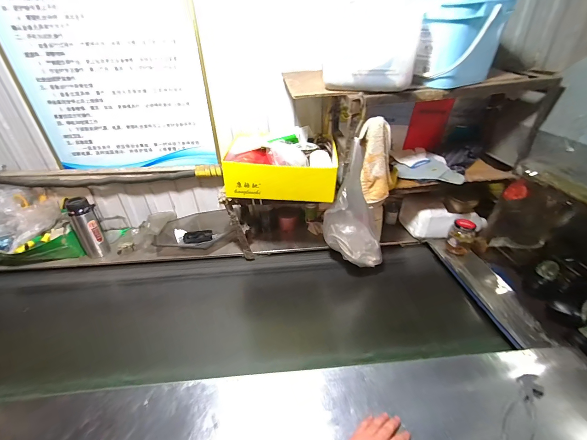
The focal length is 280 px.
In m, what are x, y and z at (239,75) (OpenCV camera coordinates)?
(-0.186, -0.495, 0.954)

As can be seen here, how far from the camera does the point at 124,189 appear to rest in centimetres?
113.3

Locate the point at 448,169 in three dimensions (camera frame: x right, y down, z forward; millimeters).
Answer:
(518, -170, 937)

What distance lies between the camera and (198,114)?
0.998 metres

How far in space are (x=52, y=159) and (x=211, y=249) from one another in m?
0.677

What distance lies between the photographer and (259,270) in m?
1.008

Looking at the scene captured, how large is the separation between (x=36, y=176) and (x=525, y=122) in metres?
1.737

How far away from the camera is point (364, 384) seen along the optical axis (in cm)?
63.2

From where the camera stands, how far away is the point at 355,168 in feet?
2.678

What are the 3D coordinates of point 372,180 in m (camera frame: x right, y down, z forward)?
(0.218, -0.109, 0.775)

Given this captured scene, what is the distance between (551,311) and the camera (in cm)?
84.7

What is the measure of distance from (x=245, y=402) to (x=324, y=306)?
1.286 feet

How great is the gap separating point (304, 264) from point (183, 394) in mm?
548

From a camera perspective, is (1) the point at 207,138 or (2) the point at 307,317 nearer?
(2) the point at 307,317

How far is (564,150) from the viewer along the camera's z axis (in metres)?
0.785

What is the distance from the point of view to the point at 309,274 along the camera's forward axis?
38.82 inches

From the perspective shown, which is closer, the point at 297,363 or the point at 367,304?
the point at 297,363

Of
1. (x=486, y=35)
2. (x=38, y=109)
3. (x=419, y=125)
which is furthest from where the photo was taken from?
(x=419, y=125)

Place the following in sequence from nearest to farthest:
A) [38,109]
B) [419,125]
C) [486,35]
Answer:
1. [486,35]
2. [38,109]
3. [419,125]

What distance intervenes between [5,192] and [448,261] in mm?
1634

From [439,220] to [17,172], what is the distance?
1601 millimetres

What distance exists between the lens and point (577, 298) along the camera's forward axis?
0.982m
